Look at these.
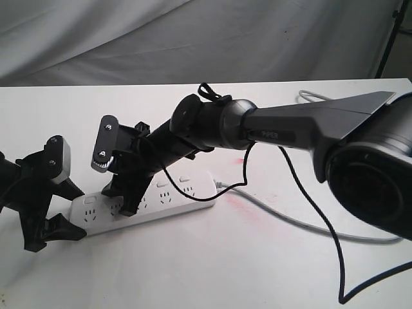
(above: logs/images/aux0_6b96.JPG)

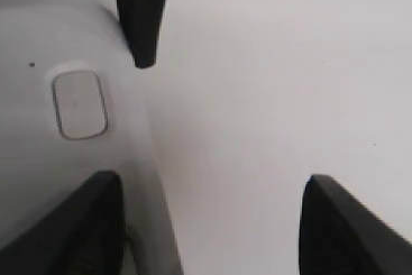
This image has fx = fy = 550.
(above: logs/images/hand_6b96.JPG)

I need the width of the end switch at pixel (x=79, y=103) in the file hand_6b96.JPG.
1.1cm.

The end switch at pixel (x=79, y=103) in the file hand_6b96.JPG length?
1.7cm.

